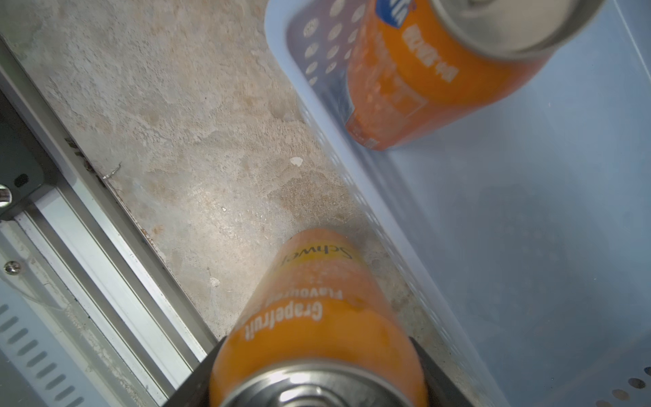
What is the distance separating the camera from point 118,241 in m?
0.171

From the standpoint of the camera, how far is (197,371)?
0.067 m

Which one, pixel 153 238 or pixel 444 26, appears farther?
pixel 153 238

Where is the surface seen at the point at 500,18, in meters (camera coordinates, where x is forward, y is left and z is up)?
(0.069, -0.048, 0.048)

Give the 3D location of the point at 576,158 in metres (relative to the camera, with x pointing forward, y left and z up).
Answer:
(0.193, -0.198, 0.032)

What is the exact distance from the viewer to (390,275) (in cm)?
18.9

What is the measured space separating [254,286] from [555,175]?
0.255 m

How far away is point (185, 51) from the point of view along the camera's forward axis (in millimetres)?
171

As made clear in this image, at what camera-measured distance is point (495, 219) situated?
191 millimetres

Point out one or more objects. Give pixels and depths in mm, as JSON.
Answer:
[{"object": "grapefruit can", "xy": [309, 309], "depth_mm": 63}, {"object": "table", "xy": [196, 147], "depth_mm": 174}]

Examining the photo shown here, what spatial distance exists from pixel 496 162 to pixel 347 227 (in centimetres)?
12.6

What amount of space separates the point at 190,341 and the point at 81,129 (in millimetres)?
175

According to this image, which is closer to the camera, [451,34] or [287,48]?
[451,34]

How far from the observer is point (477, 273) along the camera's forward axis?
19.2 cm

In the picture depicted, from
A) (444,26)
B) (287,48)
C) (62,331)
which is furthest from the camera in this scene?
(62,331)

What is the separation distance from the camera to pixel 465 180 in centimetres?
18.7

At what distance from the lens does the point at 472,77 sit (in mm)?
76

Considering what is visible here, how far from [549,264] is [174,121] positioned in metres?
0.319
